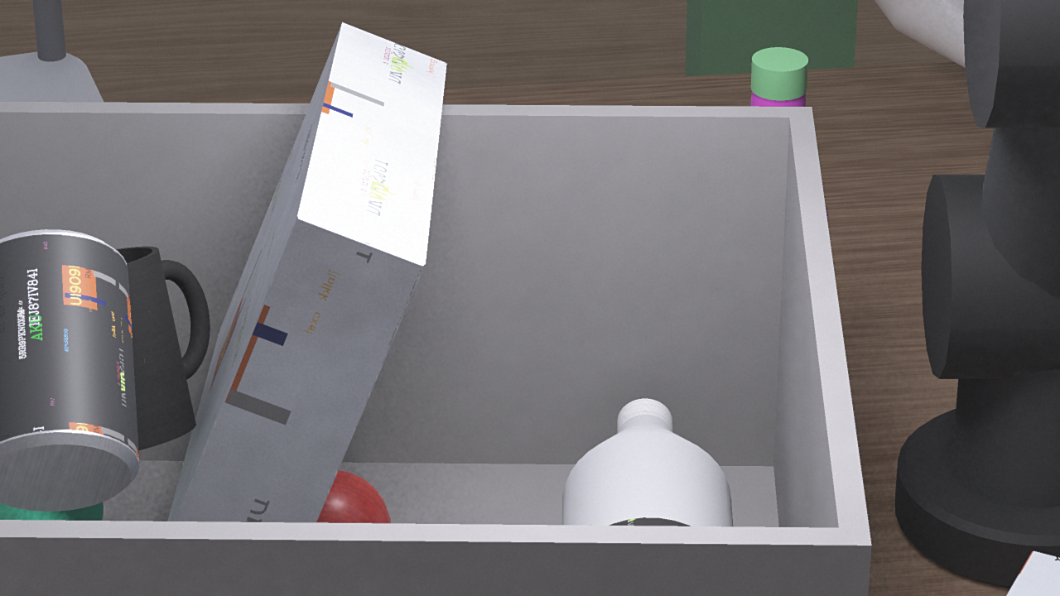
Is the surface at x=436, y=105 nearer than 0.7 meters to the camera or not? Answer: no
what depth is the box located at x=319, y=290 at Answer: 1.27 meters
Could you work out the distance between the can located at x=65, y=372 and the box located at x=319, y=290? Answer: 0.13 meters
Can you tell how far the can located at x=65, y=372 is from the camera? Answer: 1.30 meters
